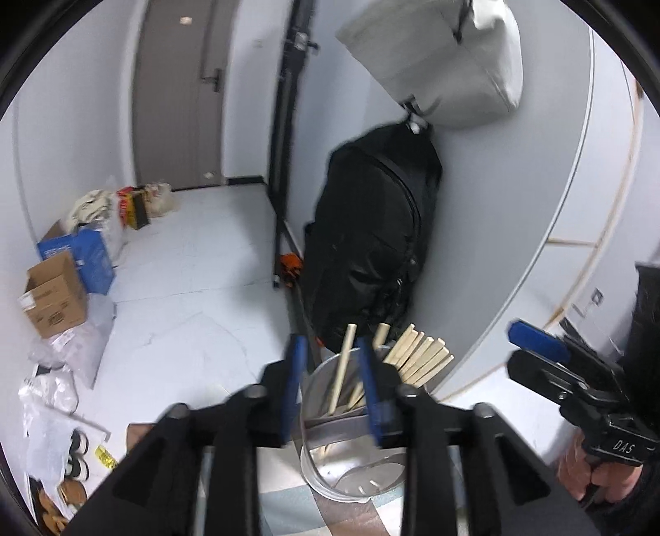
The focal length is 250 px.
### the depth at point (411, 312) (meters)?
0.507 m.

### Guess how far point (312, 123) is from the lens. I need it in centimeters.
Estimated at 90.1 cm.

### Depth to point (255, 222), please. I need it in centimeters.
Close to 155.6 cm.

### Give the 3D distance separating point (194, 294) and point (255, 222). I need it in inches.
I'd say 28.3 in.

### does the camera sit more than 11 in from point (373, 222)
Yes.

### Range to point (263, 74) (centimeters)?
151.8 cm.

